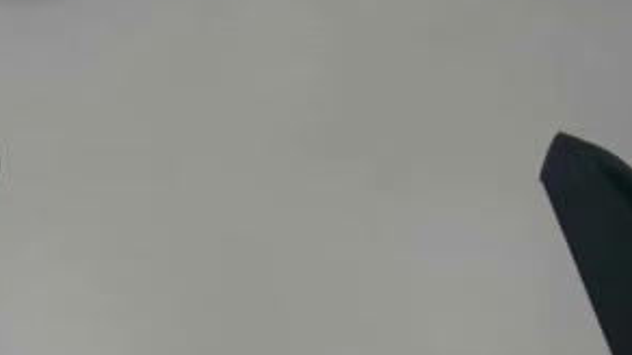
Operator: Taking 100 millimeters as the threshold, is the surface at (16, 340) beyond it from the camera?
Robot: Yes.
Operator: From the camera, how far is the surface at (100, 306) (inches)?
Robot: 10.4 inches.
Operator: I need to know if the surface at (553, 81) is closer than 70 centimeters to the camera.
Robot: Yes.
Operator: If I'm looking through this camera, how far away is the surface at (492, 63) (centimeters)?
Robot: 40.0 centimeters.
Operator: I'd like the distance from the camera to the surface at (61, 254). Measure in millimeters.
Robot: 283 millimeters.
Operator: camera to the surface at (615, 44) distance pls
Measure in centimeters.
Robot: 42.0 centimeters.
